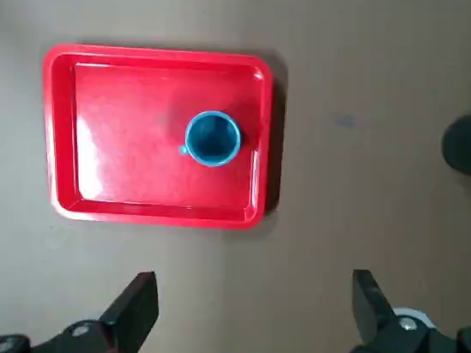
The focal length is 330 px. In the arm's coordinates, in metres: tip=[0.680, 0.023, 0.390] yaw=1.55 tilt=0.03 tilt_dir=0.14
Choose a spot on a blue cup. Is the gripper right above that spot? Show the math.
Blue cup: at (212, 134)
Going straight down, the gripper lands at: (270, 157)
Error right in the picture ≈ -0.090 m
Error up in the picture ≈ 0.037 m
Picture right, in the arm's axes = (cos(yaw), sin(yaw)) = (cos(1.55), sin(1.55)) = (0.021, 1.000)
Picture up, in the arm's axes = (-sin(yaw), cos(yaw)) = (-1.000, 0.021)
Move = error right × picture right + error up × picture up = -0.090 × (0.021, 1.000) + 0.037 × (-1.000, 0.021) = (-0.039, -0.089) m
Target = tip + move = (0.680, 0.023) + (-0.039, -0.089) = (0.641, -0.066) m
Distance to move = √((-0.039)² + (-0.089)²) = 0.097 m
Lined up (within 0.02 m)? 0.097 ≥ 0.02, so no
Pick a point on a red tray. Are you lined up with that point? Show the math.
Red tray: at (121, 104)
Going straight down, the gripper lands at: (270, 157)
Error right in the picture ≈ -0.230 m
Error up in the picture ≈ 0.085 m
Picture right, in the arm's axes = (cos(yaw), sin(yaw)) = (cos(1.55), sin(1.55)) = (0.021, 1.000)
Picture up, in the arm's axes = (-sin(yaw), cos(yaw)) = (-1.000, 0.021)
Move = error right × picture right + error up × picture up = -0.230 × (0.021, 1.000) + 0.085 × (-1.000, 0.021) = (-0.090, -0.228) m
Target = tip + move = (0.680, 0.023) + (-0.090, -0.228) = (0.590, -0.205) m
Distance to move = √((-0.090)² + (-0.228)²) = 0.245 m
Lined up (within 0.02 m)? 0.245 ≥ 0.02, so no
